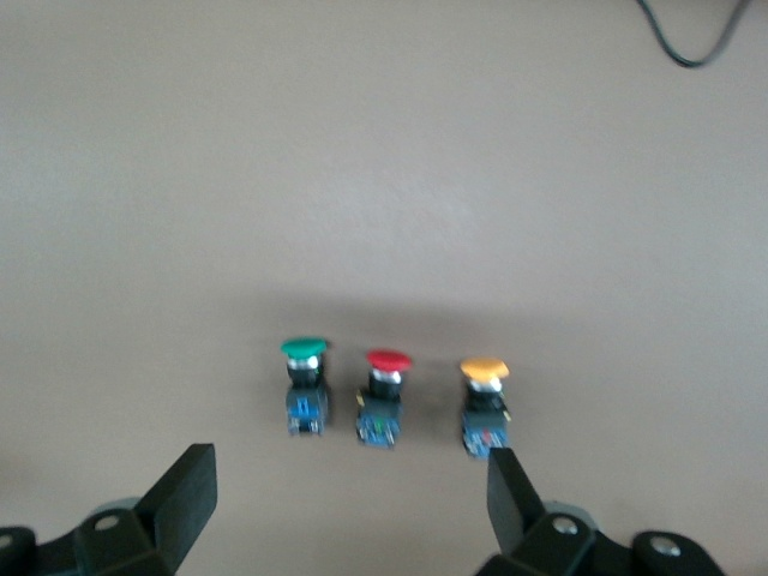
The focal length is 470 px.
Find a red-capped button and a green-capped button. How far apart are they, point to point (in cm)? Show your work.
Red-capped button: at (388, 360), depth ≈ 39.8 cm
Green-capped button: at (300, 348), depth ≈ 38.8 cm
Offset across the image ≈ 7.4 cm
Depth offset = 39.8 - 38.8 = 1.0 cm
Straight-line distance = sqrt(offset across the image^2 + depth offset^2) = sqrt(7.4^2 + 1.0^2) = 7.5 cm
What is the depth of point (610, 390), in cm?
41.7
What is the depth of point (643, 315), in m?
0.410
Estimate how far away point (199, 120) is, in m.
0.408
